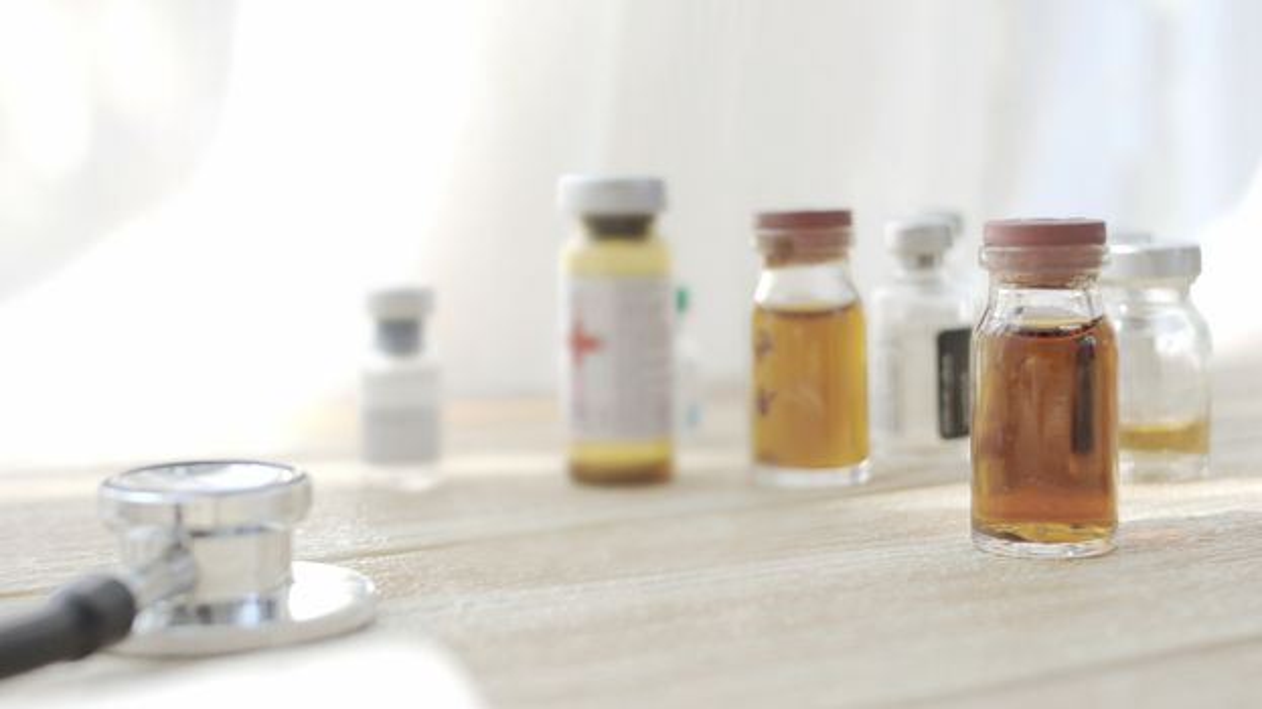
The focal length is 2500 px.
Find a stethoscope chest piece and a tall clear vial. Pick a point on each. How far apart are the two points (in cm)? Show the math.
Stethoscope chest piece: pixel (225, 560), depth ≈ 39.2 cm
Tall clear vial: pixel (1046, 394), depth ≈ 43.0 cm
Gap across the image ≈ 13.8 cm
Depth gap = 43.0 - 39.2 = 3.8 cm
Distance = sqrt(gap across the image^2 + depth gap^2) = sqrt(13.8^2 + 3.8^2) = 14.3 cm
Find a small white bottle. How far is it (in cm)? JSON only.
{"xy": [920, 347], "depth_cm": 55.4}
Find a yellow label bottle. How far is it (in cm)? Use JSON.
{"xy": [616, 331], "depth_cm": 53.0}
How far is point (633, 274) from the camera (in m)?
0.532
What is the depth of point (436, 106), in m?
0.638
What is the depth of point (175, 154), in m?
0.602
